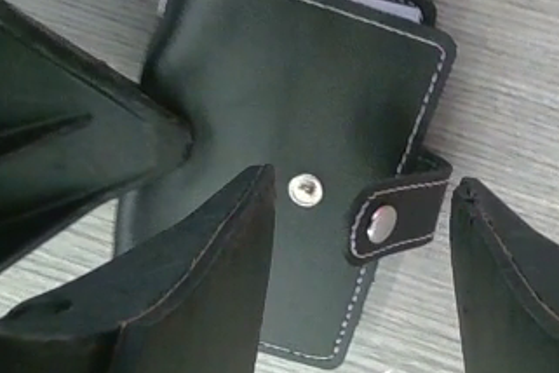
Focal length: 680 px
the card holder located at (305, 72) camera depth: 17.3cm
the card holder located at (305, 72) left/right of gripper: Left
